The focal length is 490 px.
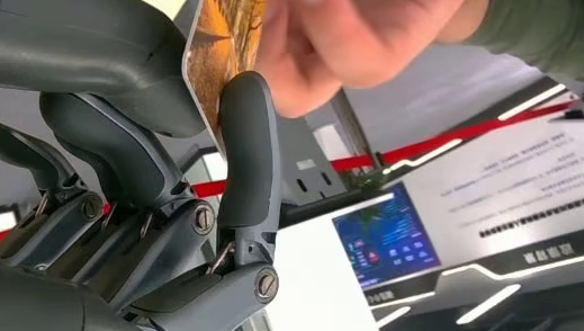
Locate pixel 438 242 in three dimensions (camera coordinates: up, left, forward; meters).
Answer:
(-1.078, -2.002, 6.969)

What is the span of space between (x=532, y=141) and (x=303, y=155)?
17.713ft

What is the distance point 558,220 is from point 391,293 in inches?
85.84

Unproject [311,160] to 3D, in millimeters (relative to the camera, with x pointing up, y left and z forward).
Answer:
(15, -55, 1547)

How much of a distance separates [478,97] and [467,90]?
17.99 inches

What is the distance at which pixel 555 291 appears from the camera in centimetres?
575.9

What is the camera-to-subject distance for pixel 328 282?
3569 mm

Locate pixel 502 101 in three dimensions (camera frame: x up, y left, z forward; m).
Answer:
(0.735, -2.431, 6.016)

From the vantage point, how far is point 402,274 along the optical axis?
6888 mm

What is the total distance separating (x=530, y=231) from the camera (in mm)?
6254

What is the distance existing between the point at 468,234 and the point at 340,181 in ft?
18.60

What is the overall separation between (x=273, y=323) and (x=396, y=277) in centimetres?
398.0

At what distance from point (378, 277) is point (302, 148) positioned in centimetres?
564.2

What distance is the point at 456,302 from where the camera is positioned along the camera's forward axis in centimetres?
635.4

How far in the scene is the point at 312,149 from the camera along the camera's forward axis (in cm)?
157.0

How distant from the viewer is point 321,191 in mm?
1490

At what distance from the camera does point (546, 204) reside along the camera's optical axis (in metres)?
6.12

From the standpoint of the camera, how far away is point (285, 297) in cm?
334.5
